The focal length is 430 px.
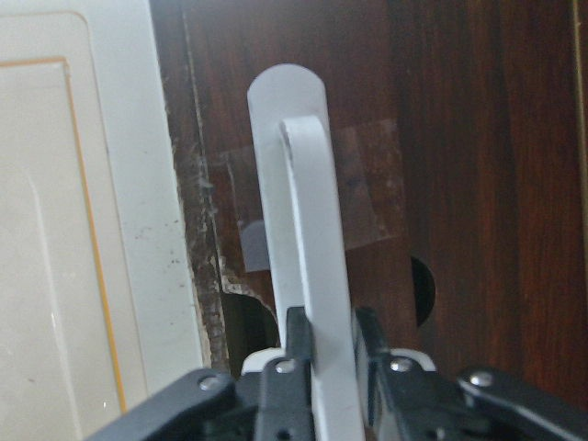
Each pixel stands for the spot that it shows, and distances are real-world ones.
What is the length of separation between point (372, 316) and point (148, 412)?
0.245 feet

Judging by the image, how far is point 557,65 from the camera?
0.660ft

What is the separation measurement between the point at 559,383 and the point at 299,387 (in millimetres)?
178

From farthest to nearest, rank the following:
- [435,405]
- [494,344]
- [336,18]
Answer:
[494,344]
[336,18]
[435,405]

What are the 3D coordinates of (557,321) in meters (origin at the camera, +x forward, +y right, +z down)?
(0.212, 0.126, 0.050)

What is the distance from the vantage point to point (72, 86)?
194 mm

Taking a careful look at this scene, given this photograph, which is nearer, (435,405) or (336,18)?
(435,405)

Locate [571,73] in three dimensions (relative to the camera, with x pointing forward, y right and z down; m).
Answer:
(0.202, 0.127, -0.068)

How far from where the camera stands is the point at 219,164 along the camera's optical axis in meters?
0.192

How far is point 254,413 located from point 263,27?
0.159 metres

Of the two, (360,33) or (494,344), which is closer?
(360,33)

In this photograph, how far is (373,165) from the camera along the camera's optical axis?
0.195 m

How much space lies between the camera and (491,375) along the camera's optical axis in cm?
10.2

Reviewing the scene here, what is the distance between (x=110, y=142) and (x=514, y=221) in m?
0.194

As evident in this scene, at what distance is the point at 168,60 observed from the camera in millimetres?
192

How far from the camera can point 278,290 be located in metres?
0.173

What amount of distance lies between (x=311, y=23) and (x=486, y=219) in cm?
12.1

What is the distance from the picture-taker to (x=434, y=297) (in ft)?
0.684

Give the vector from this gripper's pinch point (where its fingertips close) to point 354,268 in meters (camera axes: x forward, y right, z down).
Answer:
(0.037, 0.013, -0.016)

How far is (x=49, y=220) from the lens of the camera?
19.8 cm

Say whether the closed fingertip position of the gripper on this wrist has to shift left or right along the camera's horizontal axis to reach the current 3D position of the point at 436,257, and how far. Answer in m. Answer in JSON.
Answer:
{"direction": "right", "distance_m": 0.054}

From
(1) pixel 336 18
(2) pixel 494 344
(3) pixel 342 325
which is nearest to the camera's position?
(3) pixel 342 325

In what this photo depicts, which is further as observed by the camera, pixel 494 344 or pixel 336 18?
pixel 494 344

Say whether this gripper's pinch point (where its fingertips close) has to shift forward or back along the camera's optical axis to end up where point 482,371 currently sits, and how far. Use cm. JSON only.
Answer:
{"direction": "back", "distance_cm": 5.5}

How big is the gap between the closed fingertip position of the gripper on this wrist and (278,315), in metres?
0.027

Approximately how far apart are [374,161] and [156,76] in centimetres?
10.6

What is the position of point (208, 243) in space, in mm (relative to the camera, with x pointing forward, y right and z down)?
(198, -43, 11)
